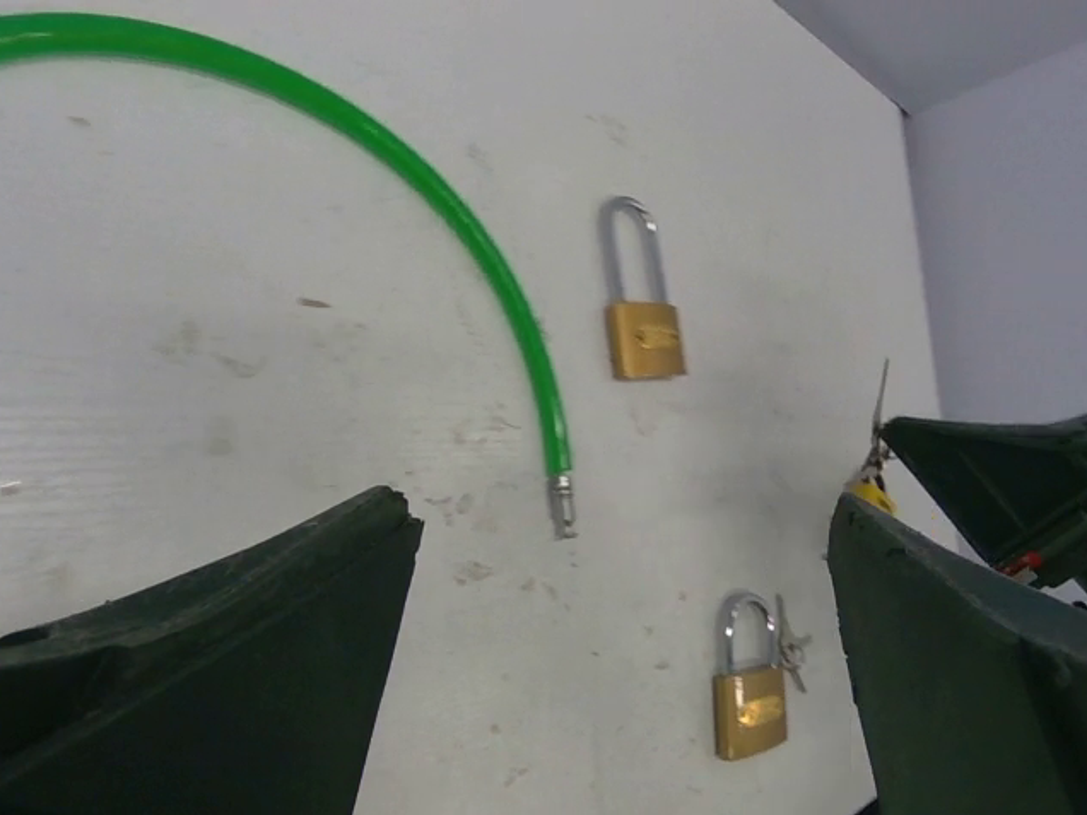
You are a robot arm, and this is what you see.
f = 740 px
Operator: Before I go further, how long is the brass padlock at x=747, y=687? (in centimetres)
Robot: Around 10.0 cm
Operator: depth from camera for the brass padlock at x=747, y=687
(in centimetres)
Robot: Around 47.0 cm
